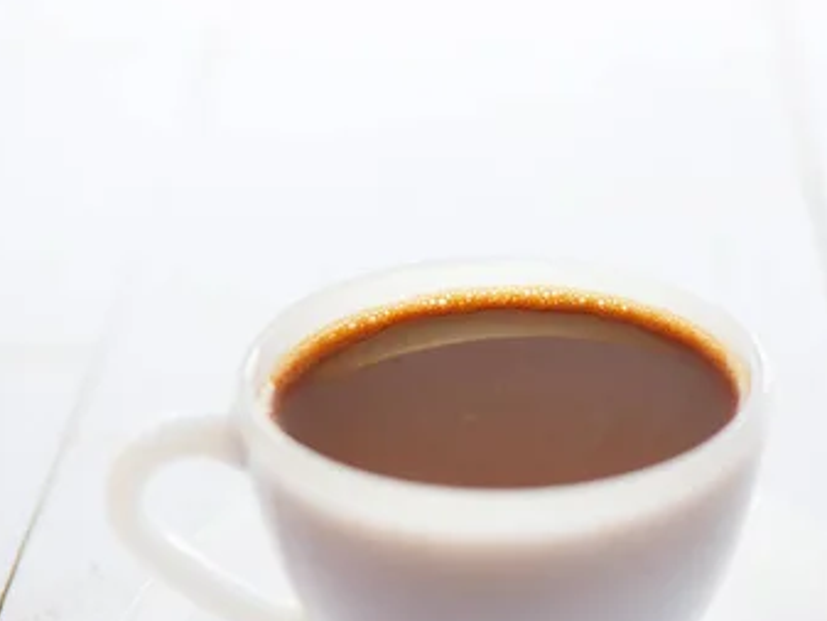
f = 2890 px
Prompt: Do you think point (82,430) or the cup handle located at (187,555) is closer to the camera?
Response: the cup handle located at (187,555)

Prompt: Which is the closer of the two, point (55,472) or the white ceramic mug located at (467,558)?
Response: the white ceramic mug located at (467,558)

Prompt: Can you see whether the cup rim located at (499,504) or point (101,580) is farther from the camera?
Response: point (101,580)

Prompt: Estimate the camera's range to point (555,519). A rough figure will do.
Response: 438 mm

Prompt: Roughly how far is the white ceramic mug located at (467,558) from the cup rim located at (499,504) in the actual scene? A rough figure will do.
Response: 10 mm

